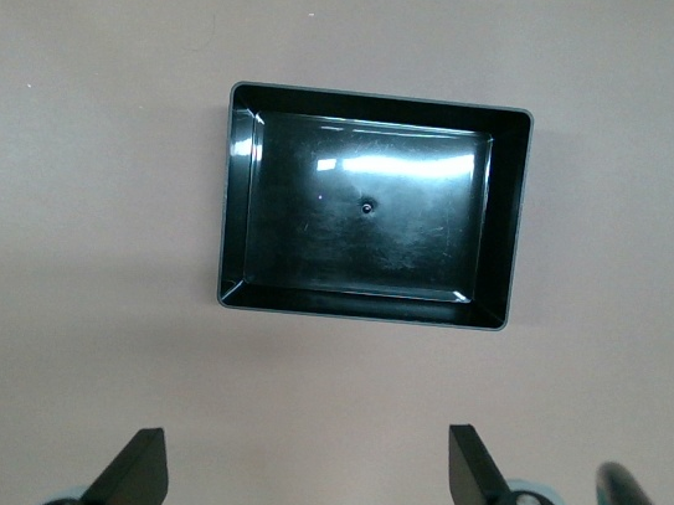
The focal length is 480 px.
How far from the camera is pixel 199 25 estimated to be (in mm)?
592

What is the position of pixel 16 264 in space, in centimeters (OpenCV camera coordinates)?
(-41.6, 1.6, 62.0)

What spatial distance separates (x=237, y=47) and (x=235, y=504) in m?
0.603

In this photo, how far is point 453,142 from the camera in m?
0.605

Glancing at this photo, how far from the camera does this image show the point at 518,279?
62.2cm

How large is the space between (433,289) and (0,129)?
58.6 cm

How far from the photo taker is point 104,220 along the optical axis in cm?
61.5

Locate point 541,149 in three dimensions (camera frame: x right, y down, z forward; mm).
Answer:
(259, -130, 606)

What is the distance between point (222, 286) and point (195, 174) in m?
0.160

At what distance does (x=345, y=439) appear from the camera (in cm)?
64.4

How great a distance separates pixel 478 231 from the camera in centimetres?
61.6

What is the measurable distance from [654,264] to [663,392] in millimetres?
175

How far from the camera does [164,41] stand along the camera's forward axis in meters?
0.594

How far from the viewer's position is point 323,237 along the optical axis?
618 mm

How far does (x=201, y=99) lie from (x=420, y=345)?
42.0 cm

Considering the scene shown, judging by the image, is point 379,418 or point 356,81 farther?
point 379,418

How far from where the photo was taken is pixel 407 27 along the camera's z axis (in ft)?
1.940

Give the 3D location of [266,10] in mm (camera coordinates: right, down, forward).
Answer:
(-87, -297, 590)

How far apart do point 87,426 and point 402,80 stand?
61.6 cm

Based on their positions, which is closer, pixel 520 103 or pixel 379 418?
pixel 520 103
